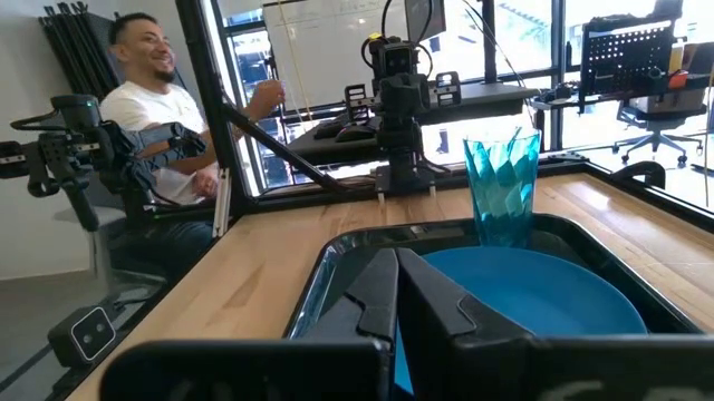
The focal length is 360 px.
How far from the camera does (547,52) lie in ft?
11.004

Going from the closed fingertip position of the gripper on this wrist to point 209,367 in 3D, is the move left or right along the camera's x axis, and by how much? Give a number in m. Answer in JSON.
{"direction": "left", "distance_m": 0.025}

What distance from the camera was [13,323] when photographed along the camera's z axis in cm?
212.5

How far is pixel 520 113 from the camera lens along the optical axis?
3.329 feet

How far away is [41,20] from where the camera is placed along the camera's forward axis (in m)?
2.405

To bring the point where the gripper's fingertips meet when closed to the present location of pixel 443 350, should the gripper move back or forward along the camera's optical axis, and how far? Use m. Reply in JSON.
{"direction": "back", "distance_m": 0.047}

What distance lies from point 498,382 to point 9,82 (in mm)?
3107

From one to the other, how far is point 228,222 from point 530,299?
1.948ft

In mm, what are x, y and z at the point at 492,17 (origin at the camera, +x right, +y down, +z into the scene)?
(493, -707, 1379)

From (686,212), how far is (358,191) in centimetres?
53.4

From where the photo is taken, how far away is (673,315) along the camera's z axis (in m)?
0.304

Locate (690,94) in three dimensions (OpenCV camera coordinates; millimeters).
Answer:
(2182, -720, 2403)

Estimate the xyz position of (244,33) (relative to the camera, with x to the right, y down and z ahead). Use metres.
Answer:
(-1.098, -1.547, 3.319)

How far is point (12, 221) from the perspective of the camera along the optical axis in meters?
2.582

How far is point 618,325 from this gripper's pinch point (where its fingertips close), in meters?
0.304

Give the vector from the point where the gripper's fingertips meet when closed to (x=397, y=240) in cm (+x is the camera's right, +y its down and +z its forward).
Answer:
(4.1, 4.0, 44.3)

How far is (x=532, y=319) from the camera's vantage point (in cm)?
34.9

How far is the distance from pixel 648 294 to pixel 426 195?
0.443m

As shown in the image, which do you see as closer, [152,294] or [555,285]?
[555,285]

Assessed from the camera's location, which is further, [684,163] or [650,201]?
[684,163]

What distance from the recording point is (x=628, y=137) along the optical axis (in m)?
3.367

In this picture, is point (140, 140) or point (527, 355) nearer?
point (527, 355)

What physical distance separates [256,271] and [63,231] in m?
2.921

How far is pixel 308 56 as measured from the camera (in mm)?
3002

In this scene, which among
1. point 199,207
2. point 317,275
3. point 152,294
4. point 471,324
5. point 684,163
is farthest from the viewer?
point 684,163

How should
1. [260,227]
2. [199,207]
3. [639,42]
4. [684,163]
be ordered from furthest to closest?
[684,163], [639,42], [199,207], [260,227]

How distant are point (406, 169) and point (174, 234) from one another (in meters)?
0.542
